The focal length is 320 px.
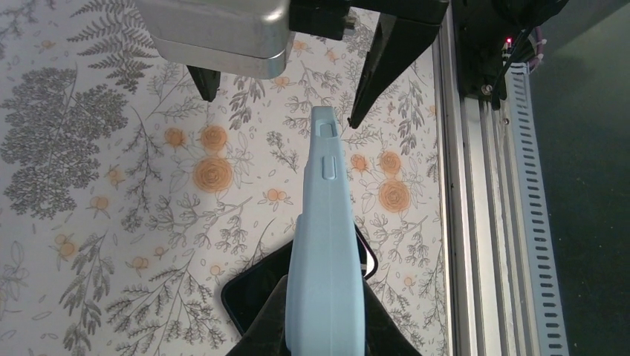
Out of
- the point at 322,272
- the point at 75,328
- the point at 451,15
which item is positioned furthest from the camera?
the point at 451,15

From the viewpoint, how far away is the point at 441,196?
389mm

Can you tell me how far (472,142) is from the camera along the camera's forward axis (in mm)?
418

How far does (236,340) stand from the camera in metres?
0.296

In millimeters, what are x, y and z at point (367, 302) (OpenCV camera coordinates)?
(11, 28, 71)

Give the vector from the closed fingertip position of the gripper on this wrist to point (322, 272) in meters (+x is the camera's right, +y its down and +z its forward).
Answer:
(0.000, -0.014, -0.027)

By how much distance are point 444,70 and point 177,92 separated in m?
0.345

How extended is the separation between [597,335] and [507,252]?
0.143 metres

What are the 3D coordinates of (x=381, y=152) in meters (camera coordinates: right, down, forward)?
(0.078, -0.030, 0.385)

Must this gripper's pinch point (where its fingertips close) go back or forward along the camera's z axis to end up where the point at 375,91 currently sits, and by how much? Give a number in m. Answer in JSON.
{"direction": "forward", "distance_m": 0.077}

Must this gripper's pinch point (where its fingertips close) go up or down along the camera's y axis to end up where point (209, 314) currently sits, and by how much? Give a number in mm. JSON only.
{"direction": "down", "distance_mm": 93}

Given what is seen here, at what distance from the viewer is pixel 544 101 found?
466mm

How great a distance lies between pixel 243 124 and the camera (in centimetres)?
35.4

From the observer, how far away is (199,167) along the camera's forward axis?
331mm

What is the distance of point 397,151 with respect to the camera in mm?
391

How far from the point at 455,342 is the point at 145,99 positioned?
42.1 centimetres

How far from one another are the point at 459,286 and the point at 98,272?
367 mm

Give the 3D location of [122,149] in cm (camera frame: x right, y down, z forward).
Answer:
(-19.3, -2.8, 31.8)

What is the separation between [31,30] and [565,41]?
0.722 meters

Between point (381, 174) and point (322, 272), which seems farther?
point (381, 174)

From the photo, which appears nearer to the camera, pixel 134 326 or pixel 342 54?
pixel 134 326

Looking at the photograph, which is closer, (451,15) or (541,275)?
(541,275)

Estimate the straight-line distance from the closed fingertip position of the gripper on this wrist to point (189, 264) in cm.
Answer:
24.7

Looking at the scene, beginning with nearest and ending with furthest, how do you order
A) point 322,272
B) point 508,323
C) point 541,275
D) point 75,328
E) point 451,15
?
point 322,272
point 75,328
point 508,323
point 541,275
point 451,15

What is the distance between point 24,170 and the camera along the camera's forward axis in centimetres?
29.3

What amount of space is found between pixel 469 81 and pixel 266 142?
0.288 meters

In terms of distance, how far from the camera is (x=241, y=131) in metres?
0.351
